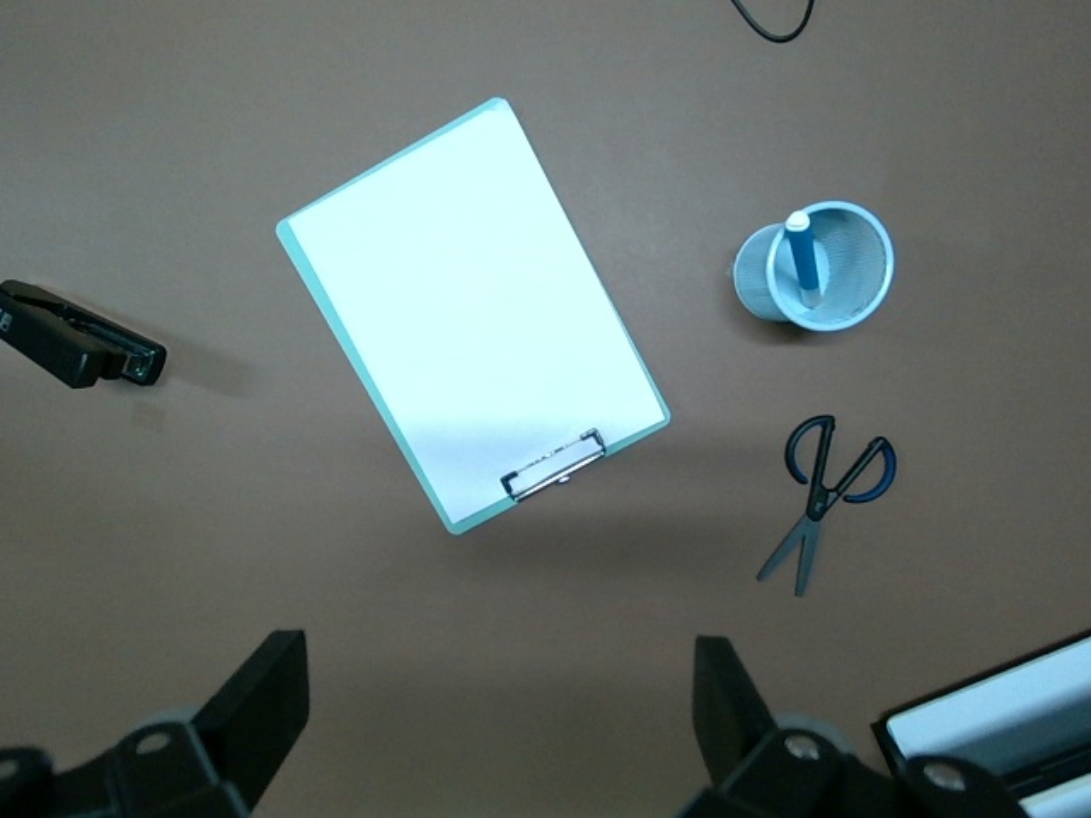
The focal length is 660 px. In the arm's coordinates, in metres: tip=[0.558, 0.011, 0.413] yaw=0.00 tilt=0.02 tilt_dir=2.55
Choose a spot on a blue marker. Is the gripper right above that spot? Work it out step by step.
Blue marker: at (800, 259)
Where the gripper would land: (542, 432)
Gap right in the image ≈ 0.191 m
Gap up in the image ≈ 0.134 m
Image right, in the arm's axes = (cos(yaw), sin(yaw)) = (cos(0.00), sin(0.00)) = (1.000, 0.000)
Image up, in the arm's axes = (-sin(yaw), cos(yaw)) = (0.000, 1.000)
Move = gap right × image right + gap up × image up = 0.191 × (1.000, 0.000) + 0.134 × (0.000, 1.000) = (0.191, 0.134) m
Goal = tip + move = (0.558, 0.011) + (0.191, 0.134) = (0.749, 0.145) m
Distance to move = √(0.191² + 0.134²) = 0.233 m
Lined up (within 0.02 m)? 0.233 ≥ 0.02, so no
